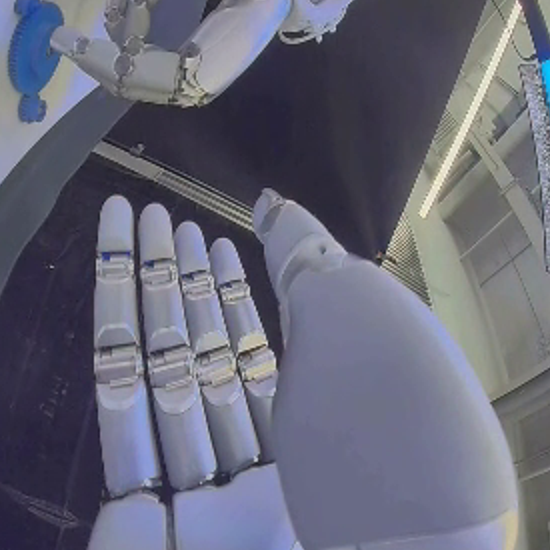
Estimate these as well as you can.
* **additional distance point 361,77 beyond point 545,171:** 419 mm
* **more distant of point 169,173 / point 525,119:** point 525,119
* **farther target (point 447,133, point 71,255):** point 447,133
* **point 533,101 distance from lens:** 348 mm
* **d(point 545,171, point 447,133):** 2832 mm
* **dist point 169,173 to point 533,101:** 1089 mm
